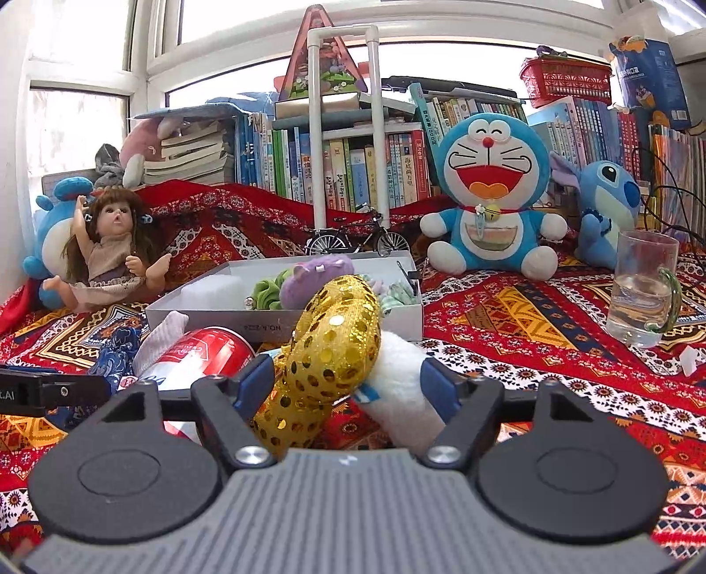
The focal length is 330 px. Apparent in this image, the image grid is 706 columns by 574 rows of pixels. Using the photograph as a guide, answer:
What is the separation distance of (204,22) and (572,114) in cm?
100.8

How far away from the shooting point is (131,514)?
0.108 ft

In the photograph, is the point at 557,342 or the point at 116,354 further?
the point at 557,342

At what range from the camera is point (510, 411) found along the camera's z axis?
0.261 ft

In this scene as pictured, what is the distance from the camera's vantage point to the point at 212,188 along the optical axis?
20.73 inches

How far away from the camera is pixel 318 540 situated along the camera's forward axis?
1.40 inches

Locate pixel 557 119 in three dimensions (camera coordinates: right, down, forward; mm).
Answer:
(409, -320, 496)

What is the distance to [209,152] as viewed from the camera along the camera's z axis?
0.52 meters

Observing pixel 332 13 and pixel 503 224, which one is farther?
pixel 332 13

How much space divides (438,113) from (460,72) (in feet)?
0.72

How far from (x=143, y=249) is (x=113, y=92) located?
23.14 inches

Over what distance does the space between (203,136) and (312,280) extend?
1.502 feet

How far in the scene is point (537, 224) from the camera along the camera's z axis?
41.0 cm

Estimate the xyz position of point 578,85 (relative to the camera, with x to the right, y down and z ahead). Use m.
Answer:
(0.471, -0.405, 0.461)

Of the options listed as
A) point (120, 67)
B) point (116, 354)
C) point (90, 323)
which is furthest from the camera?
point (120, 67)

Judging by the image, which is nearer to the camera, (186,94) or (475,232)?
(475,232)

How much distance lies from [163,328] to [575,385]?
1.025 ft

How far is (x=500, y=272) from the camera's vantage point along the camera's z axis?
0.46 m

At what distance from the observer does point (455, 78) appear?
639 mm

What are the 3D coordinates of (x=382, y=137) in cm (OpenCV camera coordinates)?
(5.5, -24.4, 51.5)

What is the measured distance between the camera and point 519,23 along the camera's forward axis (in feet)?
1.75

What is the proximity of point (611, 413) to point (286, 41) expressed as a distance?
2.950ft

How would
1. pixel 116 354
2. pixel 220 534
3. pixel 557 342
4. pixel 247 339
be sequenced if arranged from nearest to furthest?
pixel 220 534, pixel 116 354, pixel 557 342, pixel 247 339
